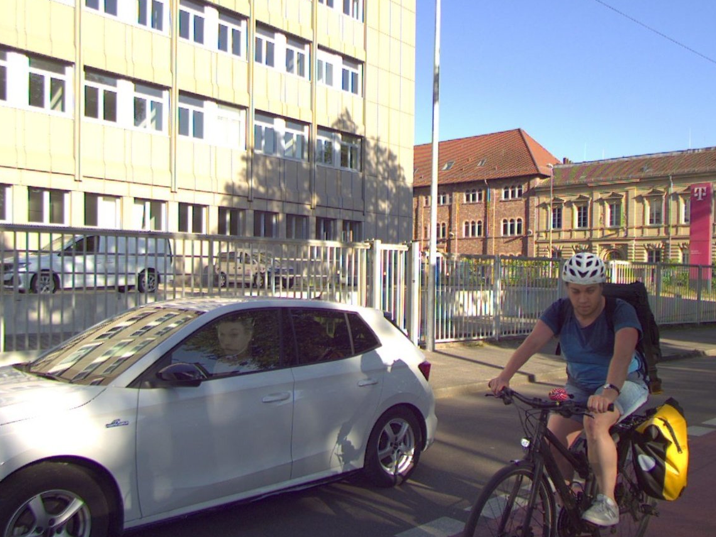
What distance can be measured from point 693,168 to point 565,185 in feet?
35.8

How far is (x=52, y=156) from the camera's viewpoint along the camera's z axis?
997 inches

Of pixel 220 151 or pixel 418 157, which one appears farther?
pixel 418 157

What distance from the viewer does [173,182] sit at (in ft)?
97.1

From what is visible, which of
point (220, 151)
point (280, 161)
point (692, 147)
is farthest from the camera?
point (692, 147)

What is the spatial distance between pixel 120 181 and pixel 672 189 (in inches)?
1818

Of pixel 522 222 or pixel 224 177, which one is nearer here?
pixel 224 177

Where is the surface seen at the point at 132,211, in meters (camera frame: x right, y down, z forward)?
(-10.40, -2.54, 28.25)

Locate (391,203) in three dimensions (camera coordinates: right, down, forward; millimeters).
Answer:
(2202, -4198, 42282)

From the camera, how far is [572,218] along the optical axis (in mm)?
60499

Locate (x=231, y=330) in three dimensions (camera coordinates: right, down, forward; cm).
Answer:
(-90, 43, 435)

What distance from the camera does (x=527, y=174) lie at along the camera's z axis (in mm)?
63654

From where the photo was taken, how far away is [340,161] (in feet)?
128

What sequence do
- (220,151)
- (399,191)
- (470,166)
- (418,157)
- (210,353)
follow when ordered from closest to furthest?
(210,353)
(220,151)
(399,191)
(470,166)
(418,157)

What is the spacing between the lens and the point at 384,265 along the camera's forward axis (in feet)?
40.2

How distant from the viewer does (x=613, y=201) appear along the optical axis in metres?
58.2

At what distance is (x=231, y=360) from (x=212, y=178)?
2822 cm

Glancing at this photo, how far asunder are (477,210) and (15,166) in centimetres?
5041

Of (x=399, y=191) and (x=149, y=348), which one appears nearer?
(x=149, y=348)

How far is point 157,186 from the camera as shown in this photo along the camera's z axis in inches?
1144

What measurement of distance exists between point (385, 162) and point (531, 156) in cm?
2821

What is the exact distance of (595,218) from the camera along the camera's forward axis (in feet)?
194

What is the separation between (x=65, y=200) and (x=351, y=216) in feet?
58.5
